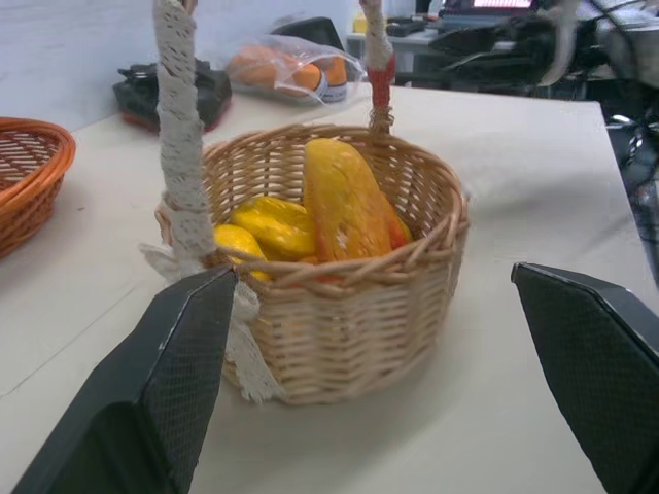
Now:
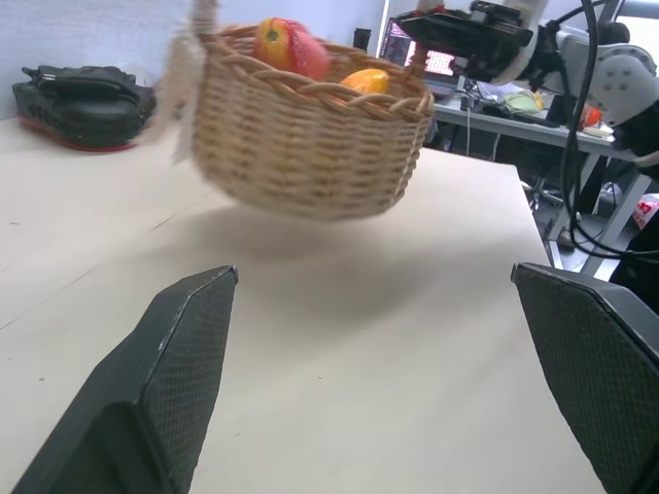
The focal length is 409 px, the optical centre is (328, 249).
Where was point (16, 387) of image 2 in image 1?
hidden
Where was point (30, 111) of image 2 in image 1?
[129, 107]
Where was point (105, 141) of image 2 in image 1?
hidden
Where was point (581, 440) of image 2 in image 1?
on the gripper
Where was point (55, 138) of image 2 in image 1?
[150, 128]
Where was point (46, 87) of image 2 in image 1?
[140, 84]
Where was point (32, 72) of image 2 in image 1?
[126, 72]
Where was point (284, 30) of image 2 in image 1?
moved
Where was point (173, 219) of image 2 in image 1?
hidden
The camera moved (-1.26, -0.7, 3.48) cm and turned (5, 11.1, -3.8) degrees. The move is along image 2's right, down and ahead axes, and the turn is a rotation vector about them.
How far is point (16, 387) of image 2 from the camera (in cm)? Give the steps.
Match in image 1: hidden, so can't triangulate
Depth ≈ 21.6 cm
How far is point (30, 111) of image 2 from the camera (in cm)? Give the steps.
Match in image 1: (129, 107)
Lens distortion: small
Without the rotation = (129, 107) rotated by (-5, -11.1, 3.8) degrees = (38, 115)
Shift in x = 38 - 30 = 8 px, too small to triangulate
Depth ≈ 53.5 cm
